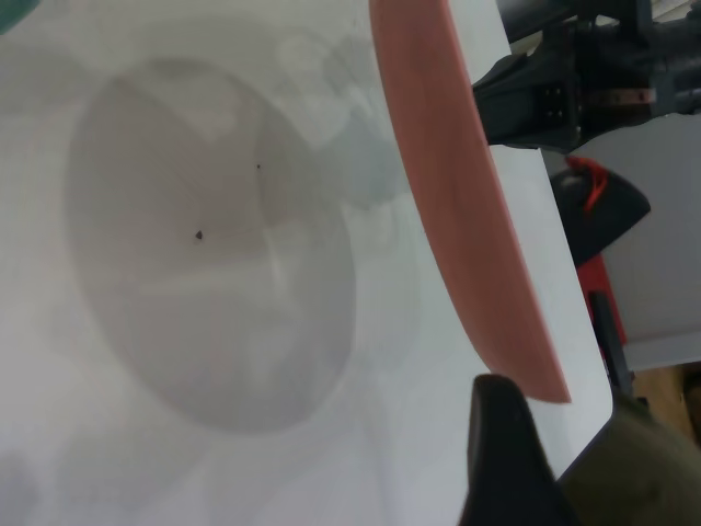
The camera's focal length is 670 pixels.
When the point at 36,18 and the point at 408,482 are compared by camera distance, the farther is the point at 408,482.
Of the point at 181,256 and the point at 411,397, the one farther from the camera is the point at 411,397.
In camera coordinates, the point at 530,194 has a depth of 46.7 cm.
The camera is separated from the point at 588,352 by 48.9 cm.
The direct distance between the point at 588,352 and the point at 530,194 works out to 12.4 cm.
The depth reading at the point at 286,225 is 29.9 cm.
